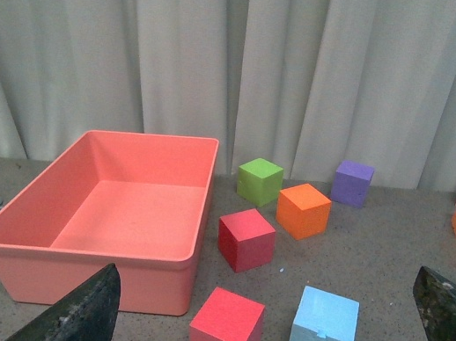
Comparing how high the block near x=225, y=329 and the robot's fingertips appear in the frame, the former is lower.
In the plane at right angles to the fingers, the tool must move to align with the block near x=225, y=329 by 1.6 centimeters to the left and 20.5 centimeters down.
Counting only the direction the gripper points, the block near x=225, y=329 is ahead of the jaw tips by 16.4 centimeters.
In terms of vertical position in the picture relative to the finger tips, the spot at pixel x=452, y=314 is further down.
